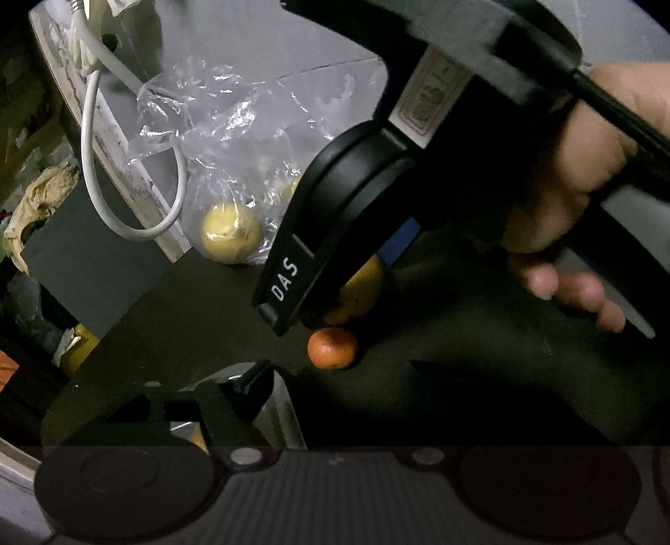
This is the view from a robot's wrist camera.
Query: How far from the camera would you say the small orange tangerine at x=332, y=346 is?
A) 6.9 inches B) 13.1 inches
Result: A
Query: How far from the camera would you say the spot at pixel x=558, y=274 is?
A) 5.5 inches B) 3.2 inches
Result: B
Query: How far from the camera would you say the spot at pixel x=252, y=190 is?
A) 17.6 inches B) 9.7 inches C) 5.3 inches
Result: B
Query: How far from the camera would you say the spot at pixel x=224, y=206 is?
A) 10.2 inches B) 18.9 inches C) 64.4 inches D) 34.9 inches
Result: A
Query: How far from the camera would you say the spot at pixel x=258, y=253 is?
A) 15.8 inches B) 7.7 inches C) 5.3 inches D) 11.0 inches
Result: D
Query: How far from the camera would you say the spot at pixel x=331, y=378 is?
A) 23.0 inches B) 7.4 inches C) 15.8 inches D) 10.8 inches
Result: B
